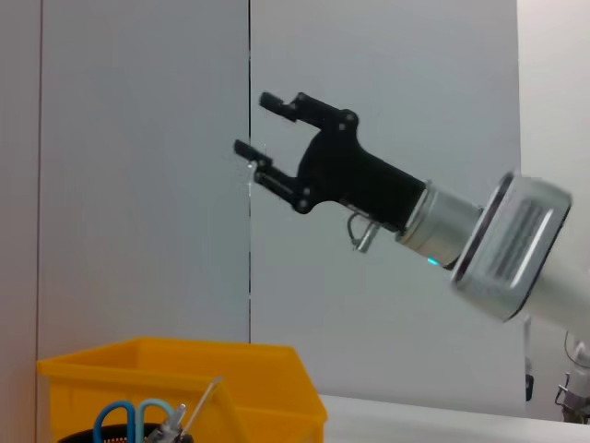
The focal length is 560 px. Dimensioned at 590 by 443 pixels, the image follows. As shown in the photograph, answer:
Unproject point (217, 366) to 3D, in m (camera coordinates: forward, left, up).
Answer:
(0.563, 0.072, -0.143)

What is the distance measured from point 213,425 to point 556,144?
6.984ft

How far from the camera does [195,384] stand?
426 millimetres

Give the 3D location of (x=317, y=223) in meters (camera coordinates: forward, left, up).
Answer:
(0.854, -0.044, 0.001)

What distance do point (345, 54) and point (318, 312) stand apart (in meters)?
0.391

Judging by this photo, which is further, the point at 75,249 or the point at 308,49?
the point at 308,49

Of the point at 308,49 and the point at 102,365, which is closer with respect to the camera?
the point at 102,365

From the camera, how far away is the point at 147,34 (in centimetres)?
68.8

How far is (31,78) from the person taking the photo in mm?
534

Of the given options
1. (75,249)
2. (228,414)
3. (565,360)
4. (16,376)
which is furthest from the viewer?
(565,360)

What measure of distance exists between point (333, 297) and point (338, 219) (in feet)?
0.387

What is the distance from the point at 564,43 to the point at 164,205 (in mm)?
2031

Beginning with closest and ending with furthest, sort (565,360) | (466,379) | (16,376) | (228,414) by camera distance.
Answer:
(228,414) < (16,376) < (466,379) < (565,360)

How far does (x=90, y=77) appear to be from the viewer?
602mm

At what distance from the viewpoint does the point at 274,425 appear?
0.534 m

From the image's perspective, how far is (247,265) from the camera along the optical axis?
2.924ft

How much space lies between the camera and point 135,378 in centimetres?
45.0

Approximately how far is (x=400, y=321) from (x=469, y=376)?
11.5 cm

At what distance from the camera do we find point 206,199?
0.792m

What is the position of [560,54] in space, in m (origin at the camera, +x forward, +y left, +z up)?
(2.191, -1.048, 0.654)

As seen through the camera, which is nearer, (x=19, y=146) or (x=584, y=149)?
(x=19, y=146)

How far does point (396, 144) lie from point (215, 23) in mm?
319

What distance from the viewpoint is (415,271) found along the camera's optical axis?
31.46 inches
